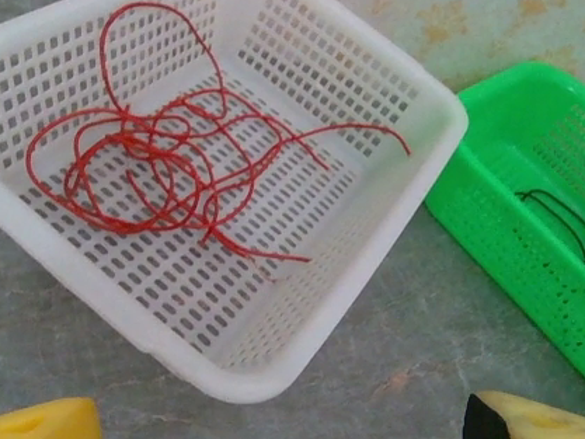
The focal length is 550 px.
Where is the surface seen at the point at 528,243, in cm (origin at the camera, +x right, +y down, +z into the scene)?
(19.3, 2.0, 46.0)

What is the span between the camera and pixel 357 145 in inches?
20.81

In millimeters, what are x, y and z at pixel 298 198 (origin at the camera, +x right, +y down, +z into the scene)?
(4, -18, 477)

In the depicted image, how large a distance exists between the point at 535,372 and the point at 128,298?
373 mm

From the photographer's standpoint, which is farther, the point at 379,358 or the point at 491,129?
the point at 491,129

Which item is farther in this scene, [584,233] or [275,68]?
[584,233]

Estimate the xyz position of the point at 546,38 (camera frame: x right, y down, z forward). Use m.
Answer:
(0.267, -0.191, 0.588)

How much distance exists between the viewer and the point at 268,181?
1.564 ft

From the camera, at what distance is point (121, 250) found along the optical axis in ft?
1.255

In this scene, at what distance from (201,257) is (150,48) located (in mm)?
181

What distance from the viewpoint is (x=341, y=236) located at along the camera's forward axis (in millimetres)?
417

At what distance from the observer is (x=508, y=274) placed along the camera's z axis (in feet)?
1.629

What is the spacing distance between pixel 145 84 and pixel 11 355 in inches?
9.61

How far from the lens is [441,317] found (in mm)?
473

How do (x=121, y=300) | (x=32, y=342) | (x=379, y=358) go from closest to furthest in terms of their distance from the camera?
(x=121, y=300) → (x=32, y=342) → (x=379, y=358)

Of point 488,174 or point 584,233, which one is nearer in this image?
point 488,174

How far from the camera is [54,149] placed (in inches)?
15.81

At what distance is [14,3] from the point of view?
48.8 cm

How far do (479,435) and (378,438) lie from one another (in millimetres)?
323

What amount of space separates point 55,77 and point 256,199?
0.583 ft

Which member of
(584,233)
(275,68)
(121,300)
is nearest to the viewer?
(121,300)

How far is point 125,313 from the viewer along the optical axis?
0.255m

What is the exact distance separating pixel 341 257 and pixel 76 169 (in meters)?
0.208
